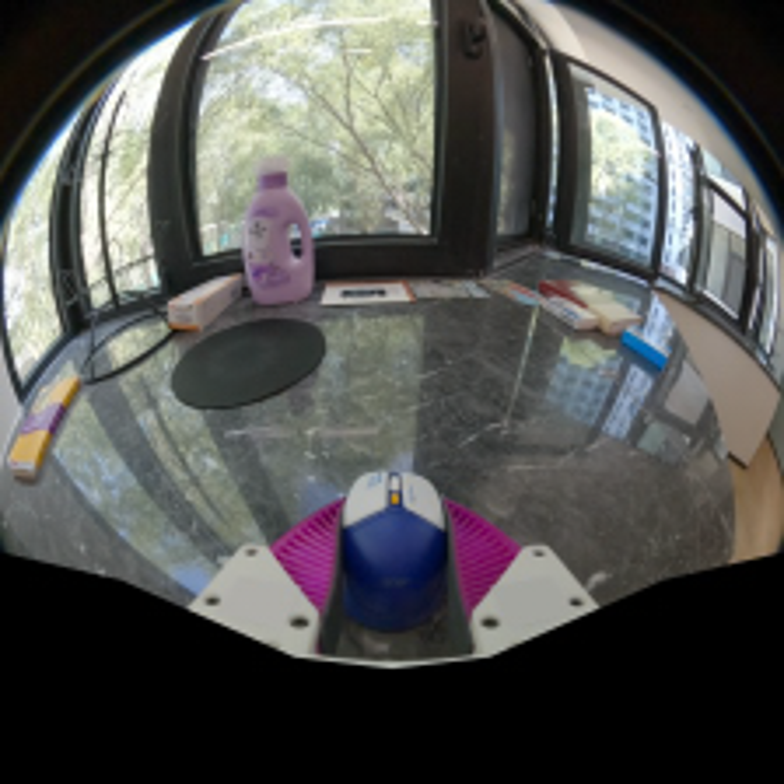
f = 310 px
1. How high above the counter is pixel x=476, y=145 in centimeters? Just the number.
31.1
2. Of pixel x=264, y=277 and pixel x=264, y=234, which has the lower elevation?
pixel x=264, y=277
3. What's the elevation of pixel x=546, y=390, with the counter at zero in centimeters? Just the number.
0.0
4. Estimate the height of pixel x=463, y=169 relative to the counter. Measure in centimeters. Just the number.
24.9
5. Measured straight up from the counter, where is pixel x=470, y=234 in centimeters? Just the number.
10.5
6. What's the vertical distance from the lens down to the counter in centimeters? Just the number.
19.0
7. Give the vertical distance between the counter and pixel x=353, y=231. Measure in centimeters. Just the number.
9.9
